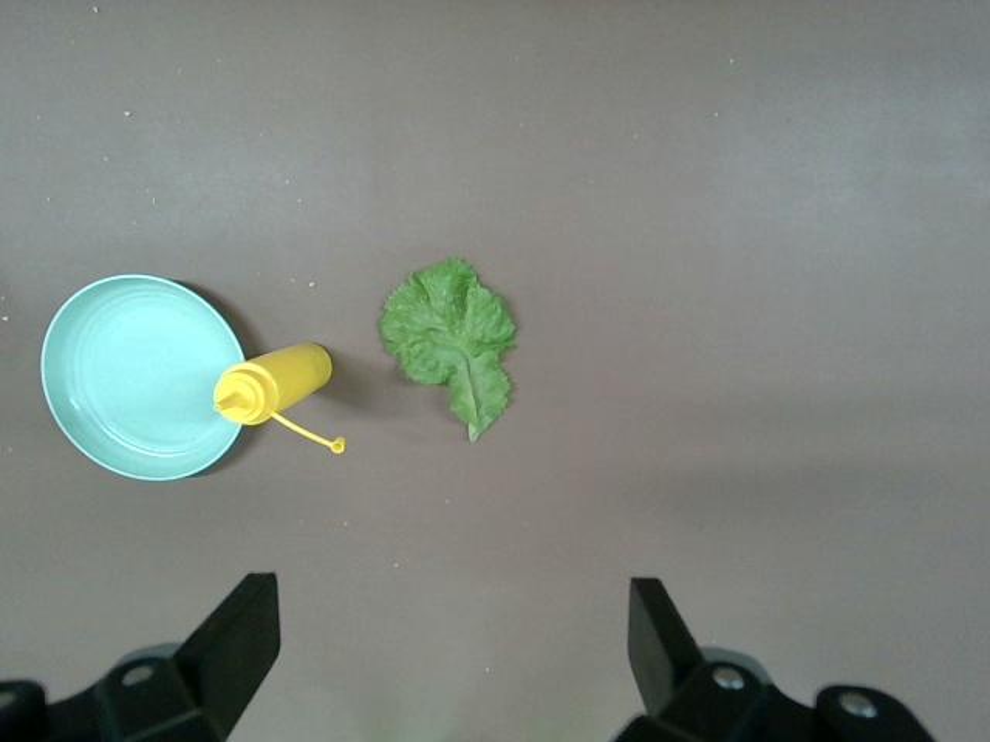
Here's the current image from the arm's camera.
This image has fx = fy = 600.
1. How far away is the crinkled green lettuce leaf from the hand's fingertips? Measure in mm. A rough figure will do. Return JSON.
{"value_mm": 405}
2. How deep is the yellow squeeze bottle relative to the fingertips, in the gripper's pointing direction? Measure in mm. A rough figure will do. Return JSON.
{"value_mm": 286}
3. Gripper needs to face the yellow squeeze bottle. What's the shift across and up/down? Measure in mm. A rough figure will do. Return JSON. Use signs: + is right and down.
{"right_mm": -152, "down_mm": -20}
